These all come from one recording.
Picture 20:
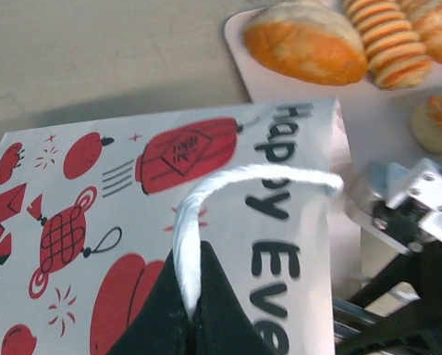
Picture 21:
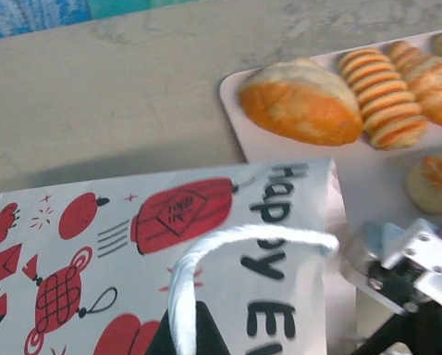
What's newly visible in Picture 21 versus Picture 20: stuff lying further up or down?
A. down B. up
B.
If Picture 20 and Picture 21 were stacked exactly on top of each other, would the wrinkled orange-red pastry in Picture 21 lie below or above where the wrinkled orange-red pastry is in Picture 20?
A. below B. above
A.
